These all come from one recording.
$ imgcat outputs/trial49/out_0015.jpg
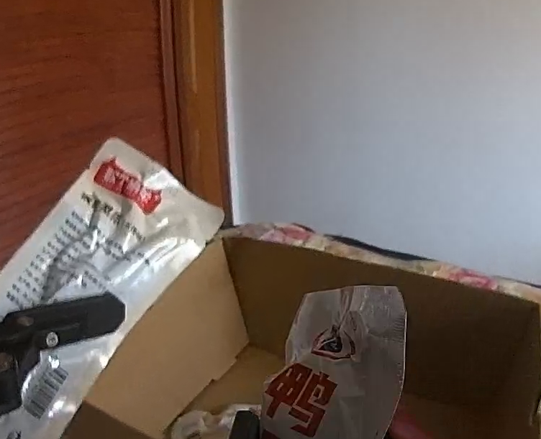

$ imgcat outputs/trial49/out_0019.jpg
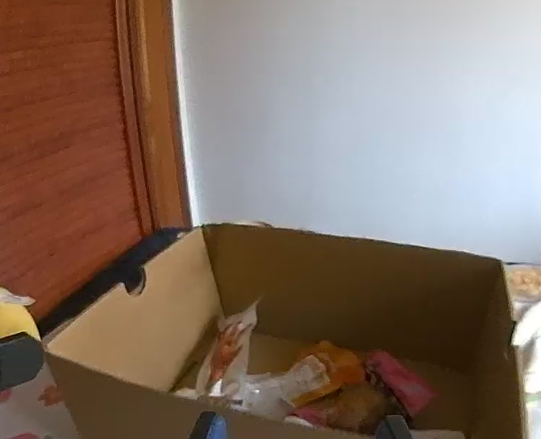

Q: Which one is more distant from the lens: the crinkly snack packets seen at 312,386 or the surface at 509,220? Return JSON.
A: {"answer": "surface at 509,220"}
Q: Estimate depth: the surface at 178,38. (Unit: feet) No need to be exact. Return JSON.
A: {"answer_ft": 7}
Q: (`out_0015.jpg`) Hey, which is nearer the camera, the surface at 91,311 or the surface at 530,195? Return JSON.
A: {"answer": "surface at 91,311"}
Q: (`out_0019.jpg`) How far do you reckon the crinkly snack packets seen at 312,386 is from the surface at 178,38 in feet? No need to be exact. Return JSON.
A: {"answer_ft": 7}
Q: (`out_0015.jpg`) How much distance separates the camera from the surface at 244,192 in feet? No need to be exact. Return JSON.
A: {"answer_ft": 8}
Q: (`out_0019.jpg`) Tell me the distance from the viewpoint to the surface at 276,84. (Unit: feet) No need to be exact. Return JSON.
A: {"answer_ft": 6}
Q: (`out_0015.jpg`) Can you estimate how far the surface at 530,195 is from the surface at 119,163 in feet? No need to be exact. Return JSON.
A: {"answer_ft": 6}
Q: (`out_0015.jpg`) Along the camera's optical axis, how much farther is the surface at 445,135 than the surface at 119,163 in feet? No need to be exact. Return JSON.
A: {"answer_ft": 5}
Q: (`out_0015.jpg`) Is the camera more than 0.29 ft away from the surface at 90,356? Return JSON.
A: {"answer": true}
